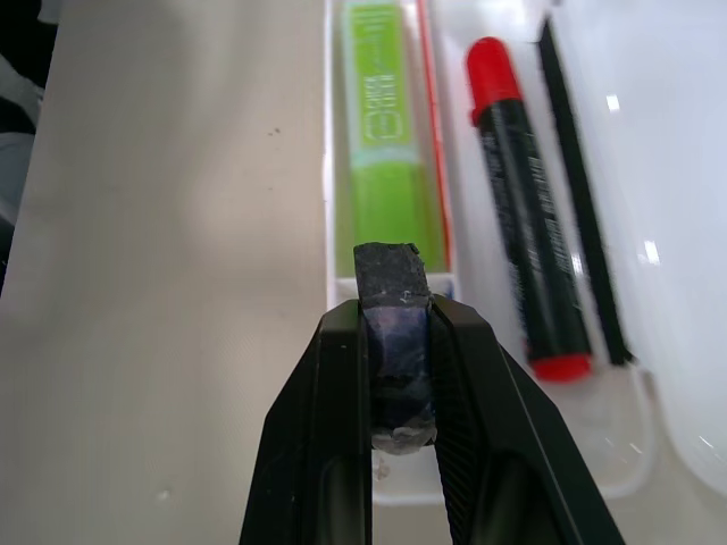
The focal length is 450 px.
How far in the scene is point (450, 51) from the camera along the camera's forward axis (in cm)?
17.9

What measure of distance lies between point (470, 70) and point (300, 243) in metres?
0.090

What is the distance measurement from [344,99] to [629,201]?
10.8 cm

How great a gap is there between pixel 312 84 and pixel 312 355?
141mm

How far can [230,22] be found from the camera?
195mm

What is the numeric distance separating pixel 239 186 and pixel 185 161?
0.025 metres

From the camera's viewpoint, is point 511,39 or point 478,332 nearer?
point 478,332

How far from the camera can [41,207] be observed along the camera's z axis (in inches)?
6.82

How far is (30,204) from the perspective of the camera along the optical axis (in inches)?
6.84

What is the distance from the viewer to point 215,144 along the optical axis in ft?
0.579

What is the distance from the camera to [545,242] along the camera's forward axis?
0.141 metres

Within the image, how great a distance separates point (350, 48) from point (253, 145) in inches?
2.10

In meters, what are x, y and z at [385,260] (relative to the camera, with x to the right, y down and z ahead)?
(0.006, -0.002, 0.098)

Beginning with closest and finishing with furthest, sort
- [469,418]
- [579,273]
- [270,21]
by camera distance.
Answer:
1. [469,418]
2. [579,273]
3. [270,21]

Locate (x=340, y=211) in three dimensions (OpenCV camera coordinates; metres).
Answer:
(-0.006, -0.021, 0.162)

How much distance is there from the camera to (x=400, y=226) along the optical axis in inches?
5.92

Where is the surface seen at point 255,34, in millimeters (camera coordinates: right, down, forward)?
(-43, -101, 192)

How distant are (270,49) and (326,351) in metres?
0.161

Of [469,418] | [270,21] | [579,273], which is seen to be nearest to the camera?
[469,418]

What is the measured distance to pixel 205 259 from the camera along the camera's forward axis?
162 millimetres

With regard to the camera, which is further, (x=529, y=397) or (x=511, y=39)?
(x=511, y=39)

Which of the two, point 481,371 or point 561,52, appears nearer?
point 481,371

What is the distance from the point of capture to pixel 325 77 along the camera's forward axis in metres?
0.183
